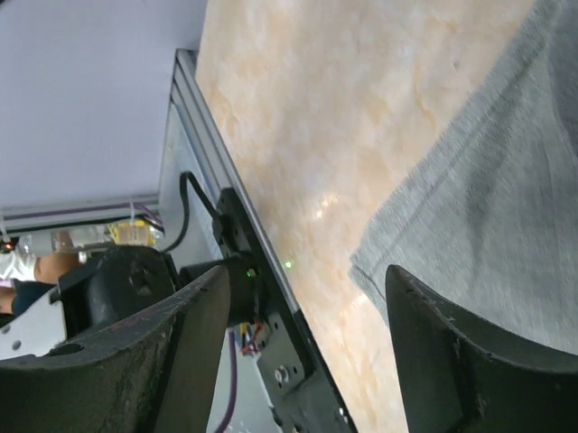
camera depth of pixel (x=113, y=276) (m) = 0.291
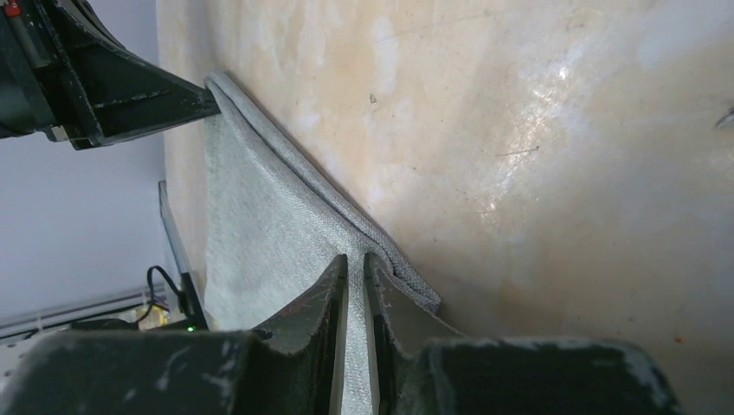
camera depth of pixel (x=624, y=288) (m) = 0.077
